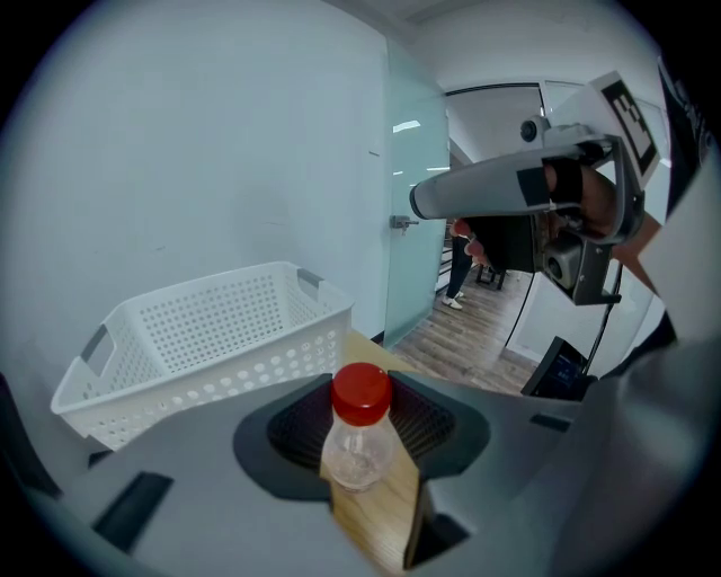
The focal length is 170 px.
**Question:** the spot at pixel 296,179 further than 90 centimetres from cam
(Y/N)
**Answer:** N

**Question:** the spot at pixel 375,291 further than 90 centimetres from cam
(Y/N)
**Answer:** Y

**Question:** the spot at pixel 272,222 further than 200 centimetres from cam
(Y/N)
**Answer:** N

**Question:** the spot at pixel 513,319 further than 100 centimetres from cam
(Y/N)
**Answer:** Y

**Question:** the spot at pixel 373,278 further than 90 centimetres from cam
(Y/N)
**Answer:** Y

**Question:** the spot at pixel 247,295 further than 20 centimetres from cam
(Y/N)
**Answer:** Y

